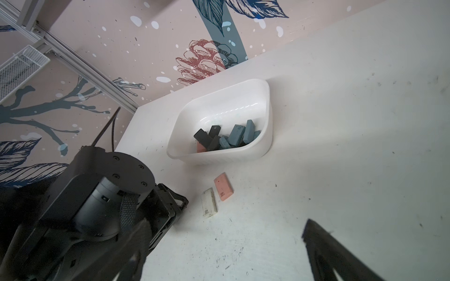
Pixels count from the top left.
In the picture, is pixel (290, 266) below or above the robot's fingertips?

Below.

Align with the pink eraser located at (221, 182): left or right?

Left.

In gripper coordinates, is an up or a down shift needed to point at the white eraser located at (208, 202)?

Down.

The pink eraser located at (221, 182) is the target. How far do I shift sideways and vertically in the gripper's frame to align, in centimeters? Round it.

1cm left, then 12cm down.

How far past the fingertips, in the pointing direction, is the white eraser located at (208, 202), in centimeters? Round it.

Approx. 16cm.

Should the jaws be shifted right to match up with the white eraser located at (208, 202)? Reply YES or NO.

NO.

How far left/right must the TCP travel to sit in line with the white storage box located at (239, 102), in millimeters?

31mm right.

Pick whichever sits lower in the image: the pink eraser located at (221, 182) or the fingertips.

The fingertips.

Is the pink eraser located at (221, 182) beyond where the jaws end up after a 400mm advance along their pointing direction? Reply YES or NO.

NO.

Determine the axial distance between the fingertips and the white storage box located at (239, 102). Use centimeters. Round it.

Approx. 32cm.

